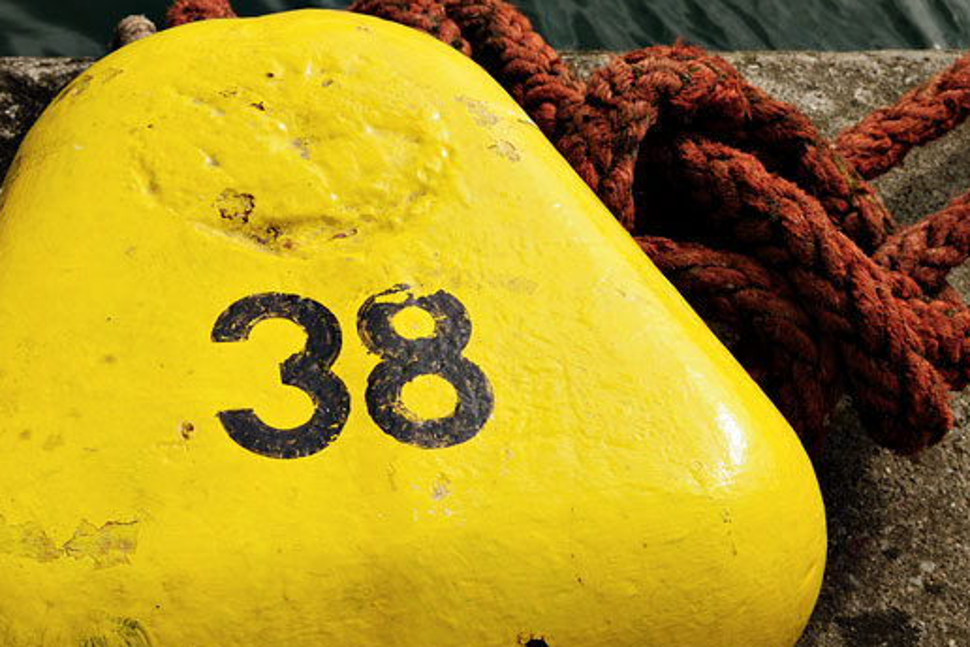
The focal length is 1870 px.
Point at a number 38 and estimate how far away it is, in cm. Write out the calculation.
Location: (380, 378)
Endpoints: (215, 339), (489, 380)
Span in pixels = √((489 - 215)² + (380 - 339)²) = 277 px
Physical span ≈ 13.5 cm
Distance = focal length · physical span / span in pixels = 1870 · 13.5 / 277 = 91.1 cm
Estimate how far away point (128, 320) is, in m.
0.904
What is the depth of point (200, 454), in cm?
87.6
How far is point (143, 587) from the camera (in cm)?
84.9
